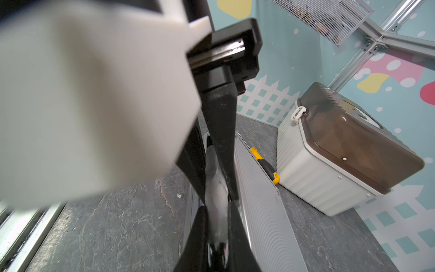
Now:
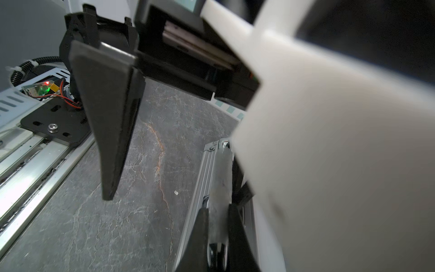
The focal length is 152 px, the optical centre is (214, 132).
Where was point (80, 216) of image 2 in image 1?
[85, 235]
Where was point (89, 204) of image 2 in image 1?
[92, 222]
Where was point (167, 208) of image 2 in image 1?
[172, 212]
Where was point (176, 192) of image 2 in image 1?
[179, 195]
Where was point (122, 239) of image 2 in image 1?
[129, 250]
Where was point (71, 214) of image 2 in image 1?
[76, 234]
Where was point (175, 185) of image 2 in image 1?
[176, 189]
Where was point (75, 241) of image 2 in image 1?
[82, 259]
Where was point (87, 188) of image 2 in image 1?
[88, 207]
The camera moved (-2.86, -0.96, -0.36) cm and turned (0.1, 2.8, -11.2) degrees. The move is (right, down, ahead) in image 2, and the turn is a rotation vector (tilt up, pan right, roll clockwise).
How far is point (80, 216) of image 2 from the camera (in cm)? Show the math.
Same point in image 1: (85, 235)
Lens distortion: small, but non-square pixels can throw off triangulation
Estimated depth ~ 18.7 cm
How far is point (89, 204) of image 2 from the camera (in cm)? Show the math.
Same point in image 1: (92, 222)
Lens distortion: small, but non-square pixels can throw off triangulation
Estimated depth ~ 19.9 cm
